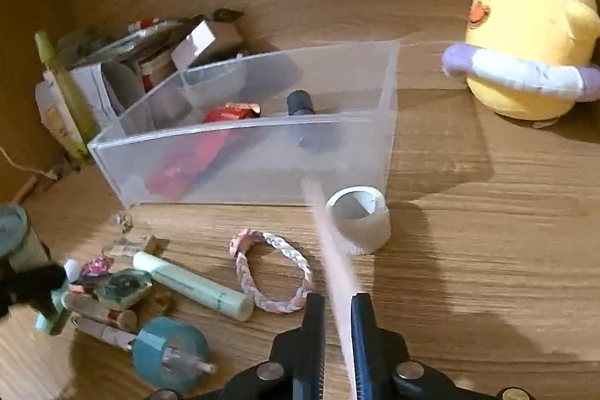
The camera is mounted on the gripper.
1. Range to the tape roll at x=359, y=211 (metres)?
About 0.217 metres.
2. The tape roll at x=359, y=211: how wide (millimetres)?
About 32 millimetres.
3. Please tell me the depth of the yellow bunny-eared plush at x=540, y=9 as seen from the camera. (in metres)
About 0.189 metres.
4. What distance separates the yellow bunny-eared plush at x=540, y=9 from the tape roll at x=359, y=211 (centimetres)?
About 21.3 centimetres.
